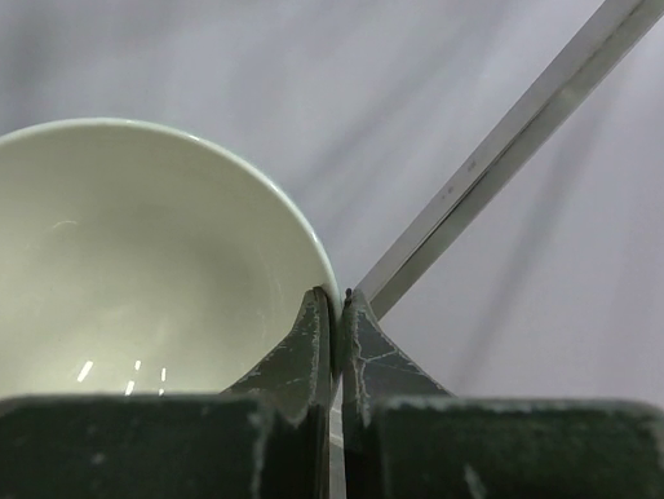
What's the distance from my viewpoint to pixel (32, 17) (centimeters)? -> It's roughly 21.6 cm from the lens.
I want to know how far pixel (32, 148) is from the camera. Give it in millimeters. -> Estimated at 131 mm.
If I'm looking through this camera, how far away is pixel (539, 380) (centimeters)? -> 34.7 cm from the camera.
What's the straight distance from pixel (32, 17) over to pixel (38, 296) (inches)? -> Straight line: 5.2 in.
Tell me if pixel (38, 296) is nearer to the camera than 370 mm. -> Yes.
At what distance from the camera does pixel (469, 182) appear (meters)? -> About 0.166 m from the camera.
